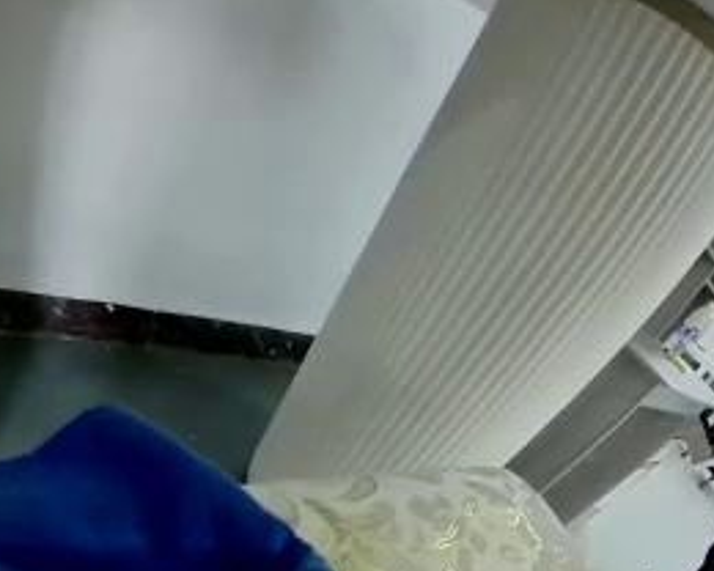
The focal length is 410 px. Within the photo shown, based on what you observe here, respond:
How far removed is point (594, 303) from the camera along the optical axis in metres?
0.335

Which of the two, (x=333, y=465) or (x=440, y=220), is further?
(x=333, y=465)

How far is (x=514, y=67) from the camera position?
12.20 inches

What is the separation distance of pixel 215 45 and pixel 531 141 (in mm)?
450

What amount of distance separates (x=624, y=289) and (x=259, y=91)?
531 millimetres

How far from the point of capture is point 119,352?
26.91 inches

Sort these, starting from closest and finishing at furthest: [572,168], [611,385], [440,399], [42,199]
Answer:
[572,168] → [440,399] → [42,199] → [611,385]

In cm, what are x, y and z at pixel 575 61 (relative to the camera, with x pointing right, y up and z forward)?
(15.4, 16.4, 28.0)

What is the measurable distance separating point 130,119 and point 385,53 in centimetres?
38.5

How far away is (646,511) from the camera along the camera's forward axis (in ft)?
5.799

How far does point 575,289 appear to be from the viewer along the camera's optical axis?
32.8 cm

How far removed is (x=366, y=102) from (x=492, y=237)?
1.407 feet

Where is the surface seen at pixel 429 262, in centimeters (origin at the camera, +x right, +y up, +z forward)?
(6.2, 2.1, 36.1)

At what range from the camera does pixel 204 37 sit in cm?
52.8

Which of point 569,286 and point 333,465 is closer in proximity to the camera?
point 569,286

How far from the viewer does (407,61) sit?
25.68 inches

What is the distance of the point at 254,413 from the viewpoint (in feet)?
2.369
